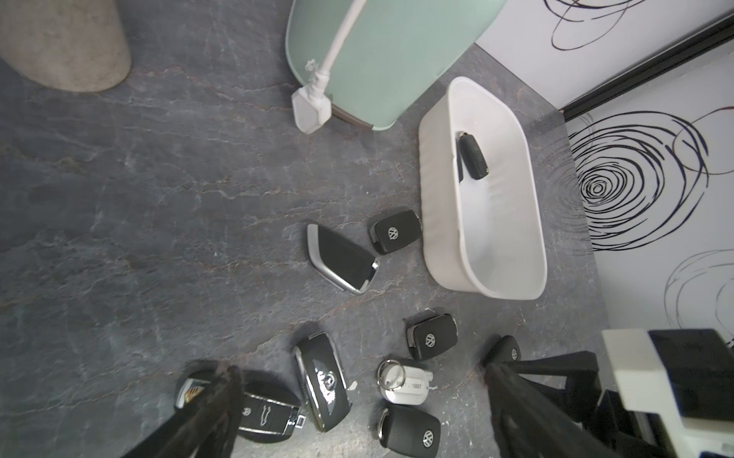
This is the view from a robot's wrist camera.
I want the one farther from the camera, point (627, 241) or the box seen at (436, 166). Point (627, 241).
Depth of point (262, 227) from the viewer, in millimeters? About 213 millimeters.
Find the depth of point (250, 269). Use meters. About 0.202 meters.
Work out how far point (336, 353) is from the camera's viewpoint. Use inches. About 8.2 inches.
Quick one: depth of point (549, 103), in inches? About 24.9 inches.
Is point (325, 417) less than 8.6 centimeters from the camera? No.
